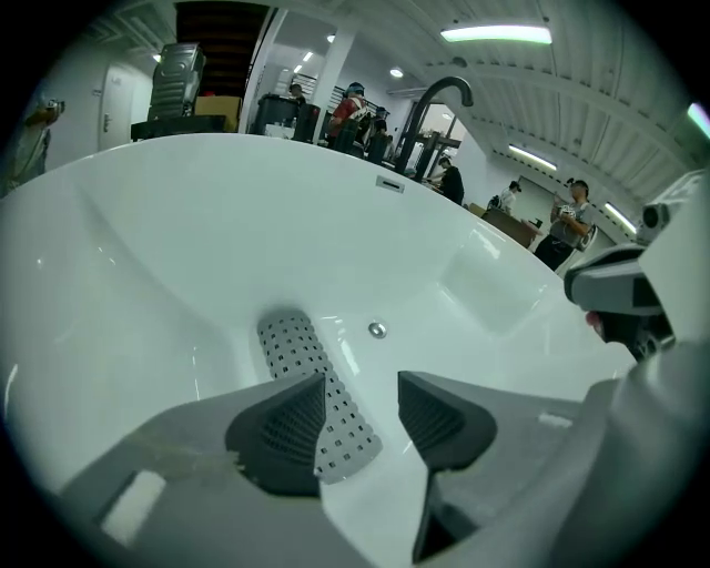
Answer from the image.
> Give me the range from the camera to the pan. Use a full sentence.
The camera can't see the pan from here.
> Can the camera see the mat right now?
yep
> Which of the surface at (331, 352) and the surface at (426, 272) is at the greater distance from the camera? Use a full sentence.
Of the surface at (331, 352) and the surface at (426, 272), the more remote from the camera is the surface at (426, 272).
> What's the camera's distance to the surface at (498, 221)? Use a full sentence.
The surface at (498, 221) is at a depth of 1203mm.
